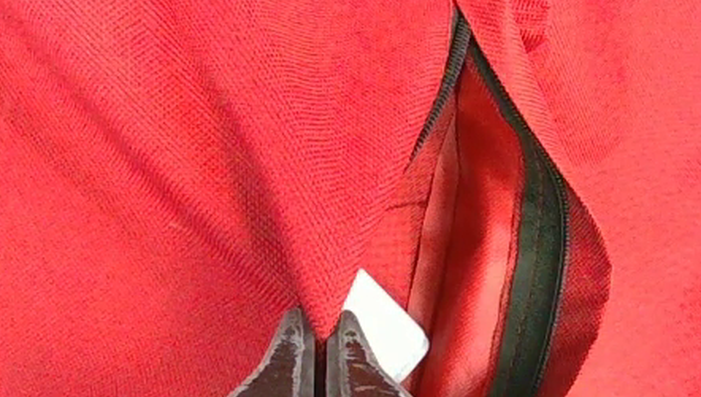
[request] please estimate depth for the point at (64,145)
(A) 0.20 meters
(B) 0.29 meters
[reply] (A)
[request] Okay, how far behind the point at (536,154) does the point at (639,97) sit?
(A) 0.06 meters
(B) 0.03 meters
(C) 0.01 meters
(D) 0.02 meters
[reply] (B)
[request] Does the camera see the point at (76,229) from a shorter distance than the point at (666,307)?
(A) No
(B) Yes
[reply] (B)
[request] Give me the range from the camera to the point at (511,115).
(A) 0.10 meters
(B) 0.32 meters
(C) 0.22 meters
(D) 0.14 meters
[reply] (C)
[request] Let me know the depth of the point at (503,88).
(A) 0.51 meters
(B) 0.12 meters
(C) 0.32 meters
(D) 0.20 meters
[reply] (D)
